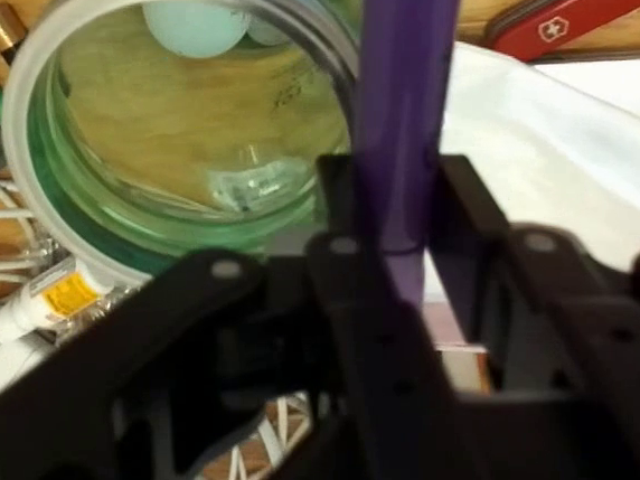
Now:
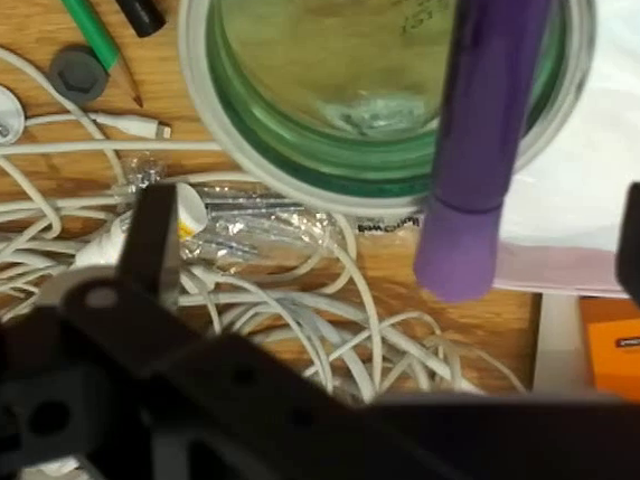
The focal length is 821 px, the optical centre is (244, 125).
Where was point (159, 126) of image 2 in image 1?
hidden
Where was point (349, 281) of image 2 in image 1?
hidden
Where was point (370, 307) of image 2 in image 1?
hidden
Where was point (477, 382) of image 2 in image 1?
hidden
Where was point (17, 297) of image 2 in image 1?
out of view
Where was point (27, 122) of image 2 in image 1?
out of view
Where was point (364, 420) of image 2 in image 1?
on the gripper
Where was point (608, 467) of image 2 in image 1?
on the gripper
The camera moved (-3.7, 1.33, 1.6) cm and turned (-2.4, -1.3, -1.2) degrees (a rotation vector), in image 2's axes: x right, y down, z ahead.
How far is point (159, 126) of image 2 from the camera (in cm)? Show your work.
Same point in image 1: hidden, so can't triangulate
Estimated depth ≈ 37.7 cm
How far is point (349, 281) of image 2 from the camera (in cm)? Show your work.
Same point in image 1: hidden, so can't triangulate
Estimated depth ≈ 41.2 cm
